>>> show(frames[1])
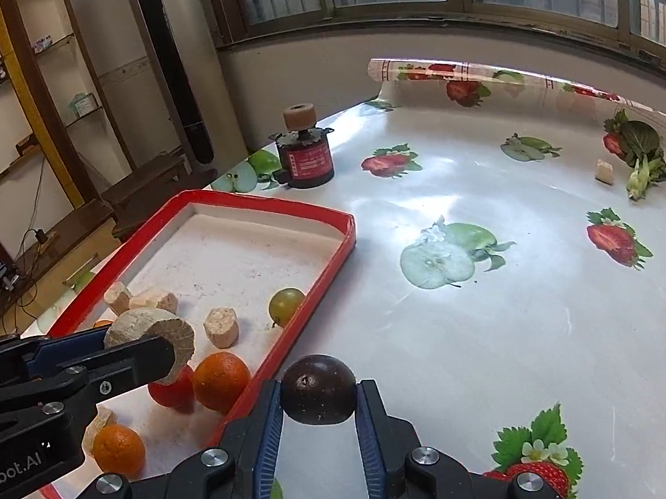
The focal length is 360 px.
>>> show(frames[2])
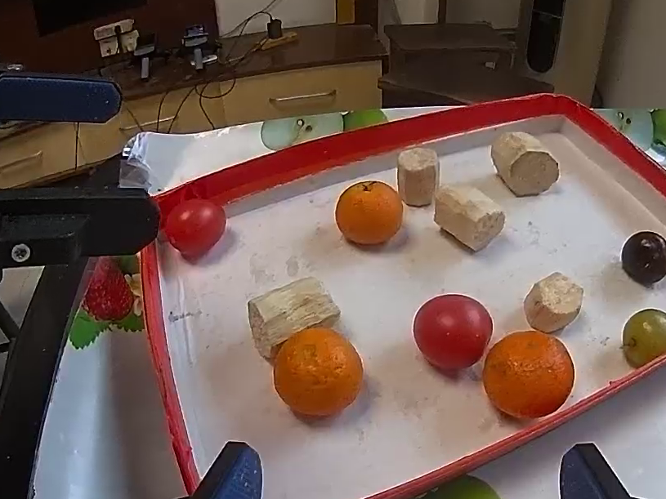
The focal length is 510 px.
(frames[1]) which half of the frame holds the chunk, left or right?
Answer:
left
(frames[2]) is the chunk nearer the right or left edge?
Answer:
right
